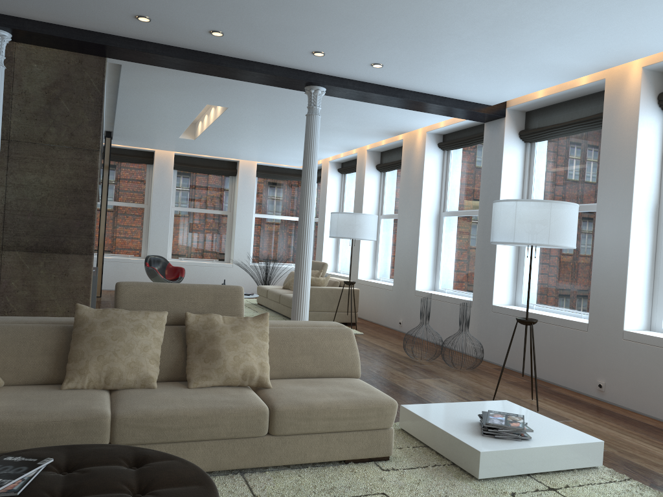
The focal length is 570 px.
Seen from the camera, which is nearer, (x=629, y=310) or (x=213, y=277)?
(x=629, y=310)

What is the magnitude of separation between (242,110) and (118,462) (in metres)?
6.21

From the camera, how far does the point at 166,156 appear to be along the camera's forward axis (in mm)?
12285

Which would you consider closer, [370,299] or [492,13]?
[492,13]

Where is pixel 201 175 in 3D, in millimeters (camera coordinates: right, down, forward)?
(-2938, -1640, 12928)

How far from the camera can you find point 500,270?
6.80 meters

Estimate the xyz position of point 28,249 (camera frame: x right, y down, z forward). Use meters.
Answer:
(-2.81, 0.01, 5.32)

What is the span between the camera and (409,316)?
28.0 feet

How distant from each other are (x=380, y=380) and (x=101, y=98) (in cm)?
380

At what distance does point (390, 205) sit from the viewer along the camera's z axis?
33.2 feet

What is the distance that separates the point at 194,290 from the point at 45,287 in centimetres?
255

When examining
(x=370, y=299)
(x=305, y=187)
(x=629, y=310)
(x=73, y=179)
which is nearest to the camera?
(x=629, y=310)

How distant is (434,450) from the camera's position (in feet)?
11.7

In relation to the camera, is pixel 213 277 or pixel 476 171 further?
pixel 213 277

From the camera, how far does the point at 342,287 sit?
9.22 metres

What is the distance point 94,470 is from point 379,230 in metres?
8.50

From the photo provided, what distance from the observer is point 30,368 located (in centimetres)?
309

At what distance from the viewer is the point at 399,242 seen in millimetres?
8959

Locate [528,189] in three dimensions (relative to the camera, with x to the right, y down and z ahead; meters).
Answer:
(2.35, -0.71, 6.84)

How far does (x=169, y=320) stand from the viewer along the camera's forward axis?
3.51m

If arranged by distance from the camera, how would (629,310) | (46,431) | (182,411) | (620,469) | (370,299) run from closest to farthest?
(46,431) < (182,411) < (620,469) < (629,310) < (370,299)

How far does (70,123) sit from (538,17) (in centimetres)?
419

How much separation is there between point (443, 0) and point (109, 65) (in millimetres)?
3971
